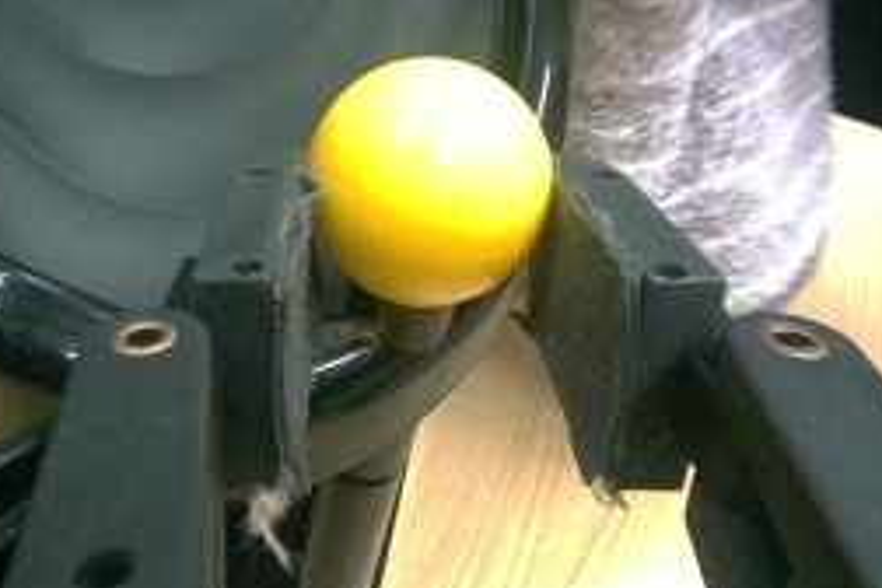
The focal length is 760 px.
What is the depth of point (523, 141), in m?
0.089
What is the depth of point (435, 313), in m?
0.094
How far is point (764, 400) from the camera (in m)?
0.059
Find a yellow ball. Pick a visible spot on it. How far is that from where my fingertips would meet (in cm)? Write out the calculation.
Where the fingertips would meet: pixel (418, 243), depth ~ 11.4 cm
Yellow ball: pixel (428, 155), depth ~ 8.4 cm
Ahead = object depth - fingertip depth = 8.4 - 11.4 = -3.0 cm
Right of the fingertips ~ -0.1 cm
Down from the fingertips ~ -1.2 cm
Total distance = sqrt(ahead**2 + right**2 + down**2) = sqrt((-3.0)**2 + (-0.1)**2 + (-1.2)**2) = 3.2 cm
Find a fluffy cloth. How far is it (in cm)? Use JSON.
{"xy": [701, 78], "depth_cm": 17.8}
